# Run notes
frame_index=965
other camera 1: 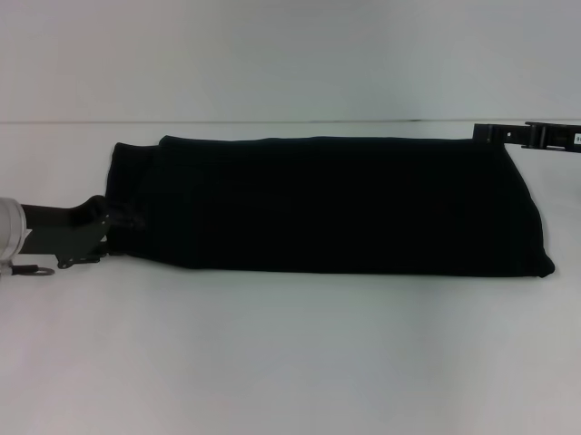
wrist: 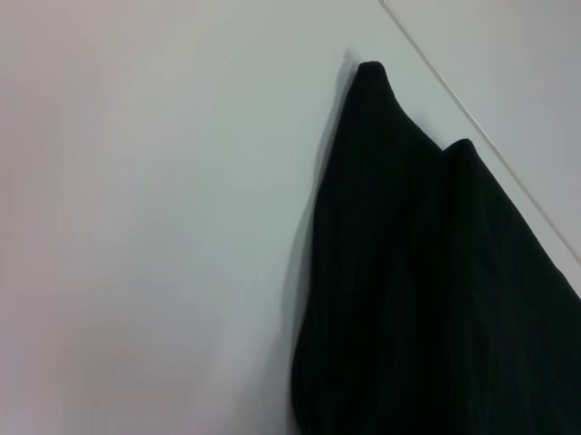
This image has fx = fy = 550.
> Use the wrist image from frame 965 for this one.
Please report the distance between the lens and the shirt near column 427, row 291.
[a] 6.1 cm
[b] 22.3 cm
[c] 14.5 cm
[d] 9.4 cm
b
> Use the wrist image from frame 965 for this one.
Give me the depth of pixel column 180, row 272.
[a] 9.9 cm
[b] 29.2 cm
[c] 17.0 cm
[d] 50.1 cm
c
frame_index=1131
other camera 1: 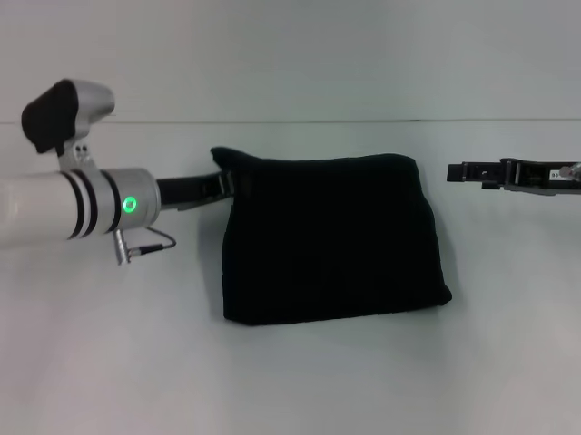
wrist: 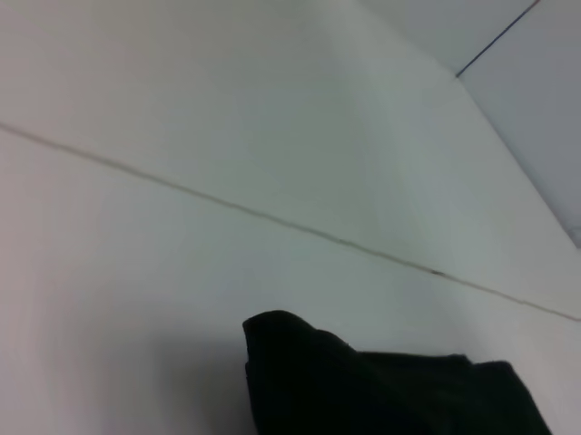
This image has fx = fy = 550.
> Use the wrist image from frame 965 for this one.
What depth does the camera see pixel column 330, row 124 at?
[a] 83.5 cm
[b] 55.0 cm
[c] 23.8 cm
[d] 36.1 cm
c
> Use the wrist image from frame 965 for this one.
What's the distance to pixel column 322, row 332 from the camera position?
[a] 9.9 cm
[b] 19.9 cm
b
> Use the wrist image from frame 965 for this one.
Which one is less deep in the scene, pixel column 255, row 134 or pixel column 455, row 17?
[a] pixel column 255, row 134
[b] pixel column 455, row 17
a
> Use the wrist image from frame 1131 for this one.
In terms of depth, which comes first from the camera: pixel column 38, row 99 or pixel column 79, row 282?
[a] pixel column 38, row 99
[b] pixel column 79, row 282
b
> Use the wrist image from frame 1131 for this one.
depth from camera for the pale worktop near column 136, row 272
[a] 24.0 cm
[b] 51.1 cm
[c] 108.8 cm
a
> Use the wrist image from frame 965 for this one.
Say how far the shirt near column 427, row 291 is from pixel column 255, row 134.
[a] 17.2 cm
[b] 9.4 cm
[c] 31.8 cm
b
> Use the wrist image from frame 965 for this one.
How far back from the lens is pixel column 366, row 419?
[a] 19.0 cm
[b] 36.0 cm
a
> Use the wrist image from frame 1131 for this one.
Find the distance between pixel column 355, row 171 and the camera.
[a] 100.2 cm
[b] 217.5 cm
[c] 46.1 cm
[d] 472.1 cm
c
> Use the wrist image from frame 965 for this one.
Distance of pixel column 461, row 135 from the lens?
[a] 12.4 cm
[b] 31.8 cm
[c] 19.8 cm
b
